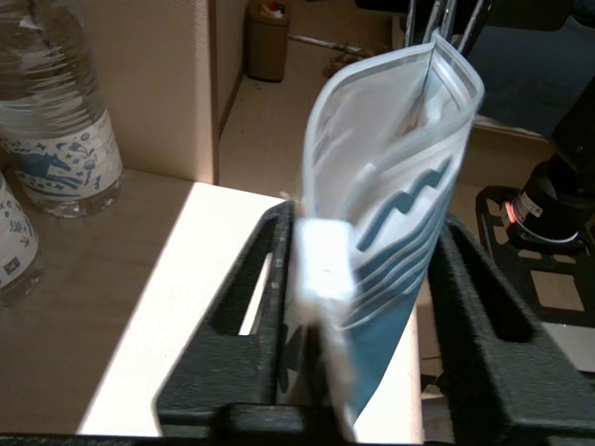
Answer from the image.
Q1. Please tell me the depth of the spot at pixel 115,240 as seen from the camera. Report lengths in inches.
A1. 13 in

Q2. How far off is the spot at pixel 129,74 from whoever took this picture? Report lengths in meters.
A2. 0.30 m

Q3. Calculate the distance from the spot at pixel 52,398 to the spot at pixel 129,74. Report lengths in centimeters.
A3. 22 cm

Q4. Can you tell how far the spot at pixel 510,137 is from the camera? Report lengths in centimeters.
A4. 139 cm

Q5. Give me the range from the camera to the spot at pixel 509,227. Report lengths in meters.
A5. 0.51 m

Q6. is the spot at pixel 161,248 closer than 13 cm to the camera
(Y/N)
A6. N

